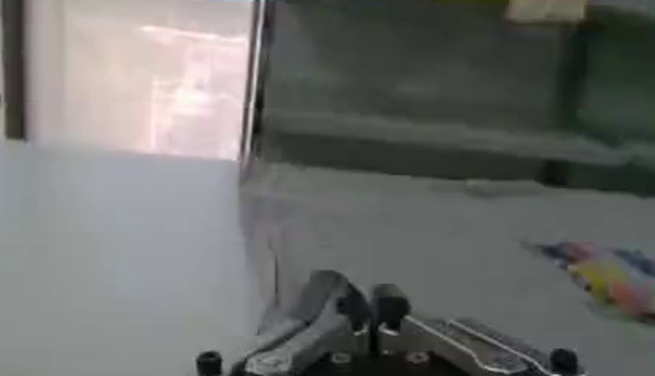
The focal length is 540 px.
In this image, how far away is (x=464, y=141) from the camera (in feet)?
3.942

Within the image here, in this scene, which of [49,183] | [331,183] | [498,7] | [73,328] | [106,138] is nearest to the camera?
[73,328]

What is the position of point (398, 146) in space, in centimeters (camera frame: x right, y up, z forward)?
(20.6, 12.1, 155.5)

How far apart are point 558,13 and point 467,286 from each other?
951 millimetres

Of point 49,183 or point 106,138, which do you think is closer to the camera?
point 49,183

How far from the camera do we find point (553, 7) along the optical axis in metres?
1.134

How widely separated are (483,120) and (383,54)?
34.4cm

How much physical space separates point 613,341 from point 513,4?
916 millimetres

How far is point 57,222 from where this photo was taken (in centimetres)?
40.7

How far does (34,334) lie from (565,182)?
5.049ft

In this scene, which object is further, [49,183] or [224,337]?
[49,183]

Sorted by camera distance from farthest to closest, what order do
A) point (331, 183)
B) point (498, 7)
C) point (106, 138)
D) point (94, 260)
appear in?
point (106, 138), point (498, 7), point (331, 183), point (94, 260)

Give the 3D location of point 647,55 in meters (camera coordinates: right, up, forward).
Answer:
(0.784, 0.324, 1.279)

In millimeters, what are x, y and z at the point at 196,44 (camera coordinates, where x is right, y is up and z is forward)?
(-395, 435, 1615)

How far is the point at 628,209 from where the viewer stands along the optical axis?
645mm

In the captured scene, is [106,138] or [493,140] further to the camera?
[106,138]

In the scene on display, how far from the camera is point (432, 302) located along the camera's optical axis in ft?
1.235

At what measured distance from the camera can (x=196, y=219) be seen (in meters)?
0.449

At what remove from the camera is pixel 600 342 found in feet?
1.168

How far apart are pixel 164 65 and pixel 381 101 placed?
70.3cm

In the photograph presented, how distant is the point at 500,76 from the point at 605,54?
0.284 metres

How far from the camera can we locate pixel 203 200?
0.487 metres

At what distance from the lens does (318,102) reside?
125.2cm
